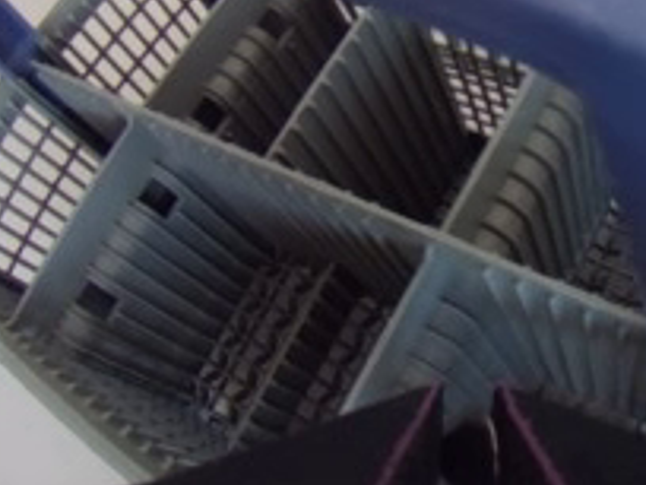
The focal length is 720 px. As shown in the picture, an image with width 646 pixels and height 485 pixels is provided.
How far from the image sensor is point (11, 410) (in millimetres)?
322

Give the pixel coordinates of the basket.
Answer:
[226, 220]

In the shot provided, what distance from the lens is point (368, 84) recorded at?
0.21 meters

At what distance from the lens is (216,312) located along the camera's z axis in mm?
265

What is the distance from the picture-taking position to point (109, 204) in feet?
0.72

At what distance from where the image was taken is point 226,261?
258 mm

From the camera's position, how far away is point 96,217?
219 millimetres

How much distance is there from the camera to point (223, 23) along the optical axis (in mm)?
225

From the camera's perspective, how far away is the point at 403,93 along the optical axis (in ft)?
0.75
